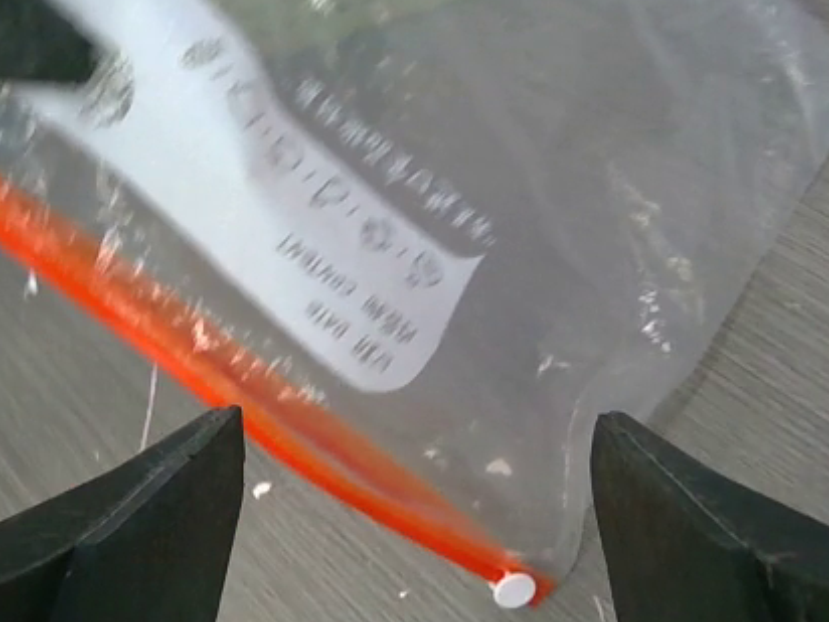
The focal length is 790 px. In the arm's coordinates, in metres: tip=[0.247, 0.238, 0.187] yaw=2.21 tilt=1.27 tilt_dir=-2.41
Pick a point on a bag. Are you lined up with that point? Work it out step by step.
Bag: at (451, 125)
Going straight down, the gripper lands at: (551, 540)
Gap right in the picture ≈ -0.034 m
Gap up in the picture ≈ 0.190 m
Picture right, in the arm's axes = (cos(yaw), sin(yaw)) = (cos(2.21), sin(2.21)) = (-0.597, 0.803)
Picture up, in the arm's axes = (-sin(yaw), cos(yaw)) = (-0.803, -0.597)
Move = gap right × picture right + gap up × picture up = -0.034 × (-0.597, 0.803) + 0.190 × (-0.803, -0.597) = (-0.132, -0.141) m
Goal = tip + move = (0.247, 0.238) + (-0.132, -0.141) = (0.115, 0.097) m
Distance to move = √((-0.132)² + (-0.141)²) = 0.193 m
Lined up (within 0.02 m)? 0.193 ≥ 0.02, so no
